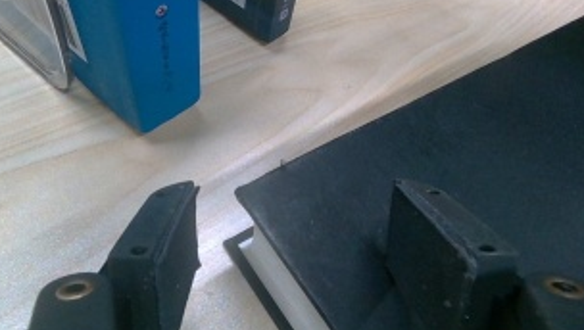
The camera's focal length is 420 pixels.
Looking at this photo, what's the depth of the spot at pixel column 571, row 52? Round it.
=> 19 centimetres, roughly.
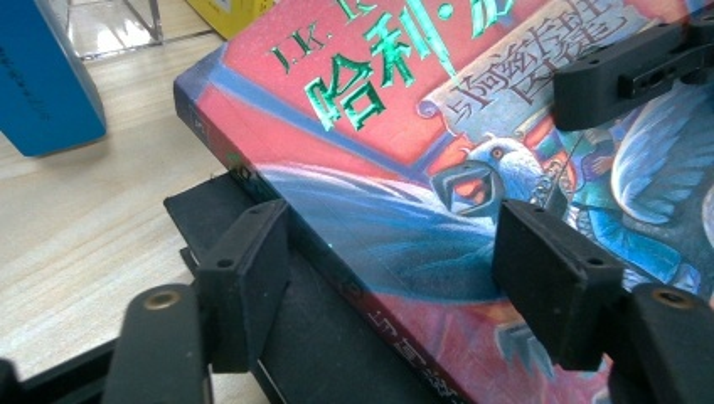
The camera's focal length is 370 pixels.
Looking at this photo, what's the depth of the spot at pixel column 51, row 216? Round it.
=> 13 centimetres, roughly.
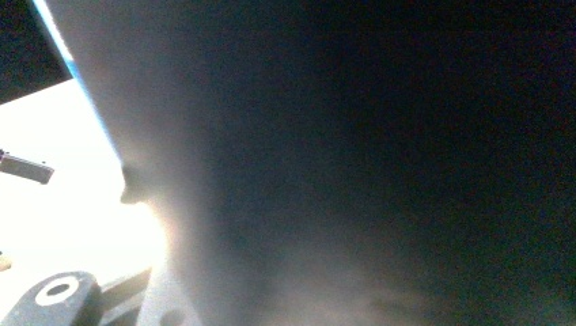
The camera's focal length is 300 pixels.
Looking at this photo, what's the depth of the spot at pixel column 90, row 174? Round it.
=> 30 centimetres, roughly.
